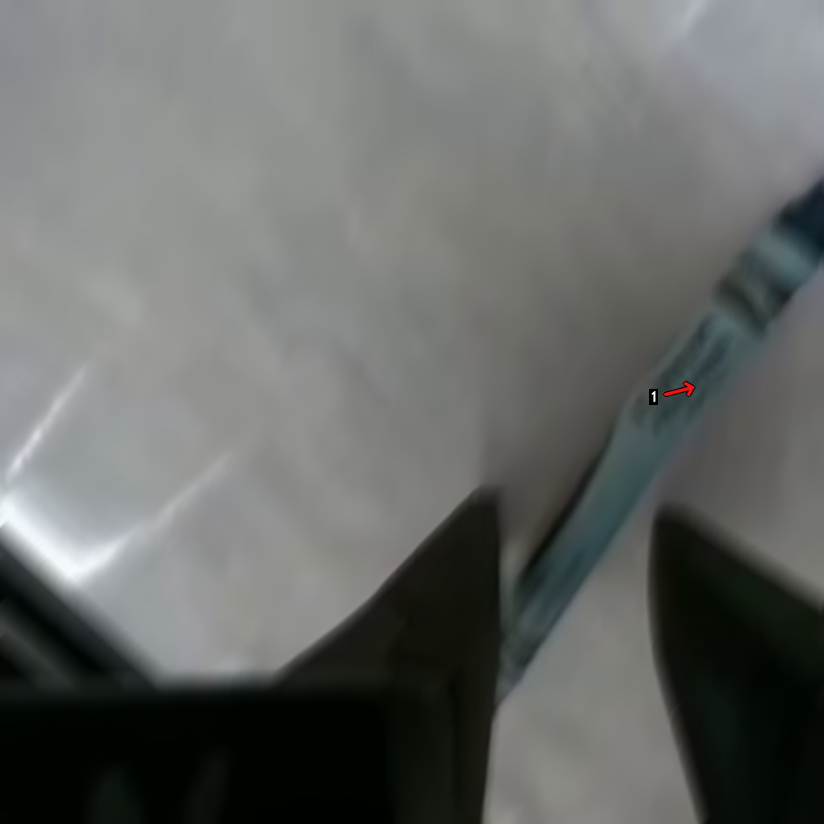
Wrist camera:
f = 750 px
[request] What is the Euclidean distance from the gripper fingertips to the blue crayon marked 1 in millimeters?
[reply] 30mm
